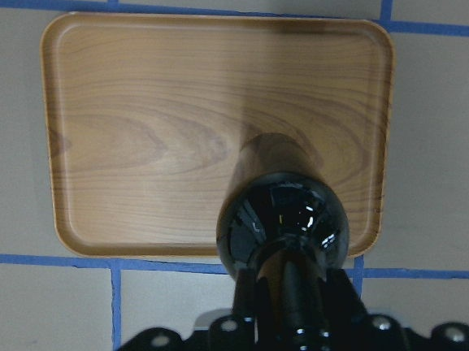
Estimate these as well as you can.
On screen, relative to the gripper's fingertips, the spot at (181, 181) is higher.
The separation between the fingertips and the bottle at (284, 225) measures 3.2 cm.
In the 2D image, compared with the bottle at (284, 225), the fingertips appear lower.
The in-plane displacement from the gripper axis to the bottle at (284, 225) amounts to 0.2 cm left and 2.3 cm up.
